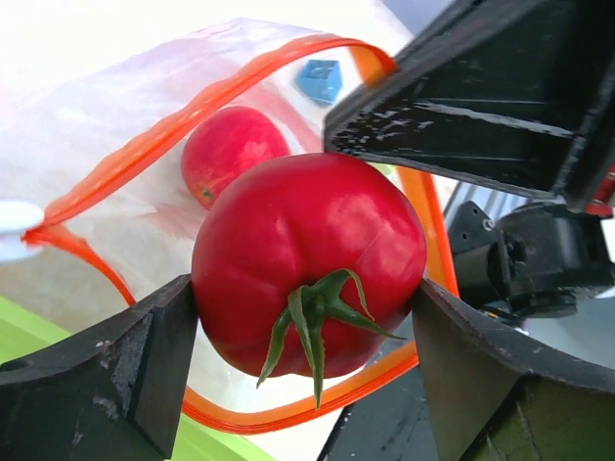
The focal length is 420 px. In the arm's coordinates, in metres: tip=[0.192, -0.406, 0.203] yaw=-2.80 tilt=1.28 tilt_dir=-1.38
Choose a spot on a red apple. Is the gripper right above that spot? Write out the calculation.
Red apple: at (237, 139)
Going straight down, the gripper lands at: (303, 289)
Offset right in the picture: about 0.004 m
Offset up in the picture: about 0.129 m
Picture right, in the arm's axes = (cos(yaw), sin(yaw)) = (cos(-2.80), sin(-2.80)) = (-0.942, -0.335)
Picture up, in the arm's axes = (-sin(yaw), cos(yaw)) = (0.335, -0.942)
Move = offset right * picture right + offset up * picture up = 0.004 * (-0.942, -0.335) + 0.129 * (0.335, -0.942) = (0.039, -0.123) m
Target = tip + move = (0.192, -0.406) + (0.039, -0.123) = (0.231, -0.529) m
Distance to move = sqrt(0.039^2 + (-0.123)^2) = 0.129 m
Lined up (within 0.02 m)? 0.129 >= 0.02, so no
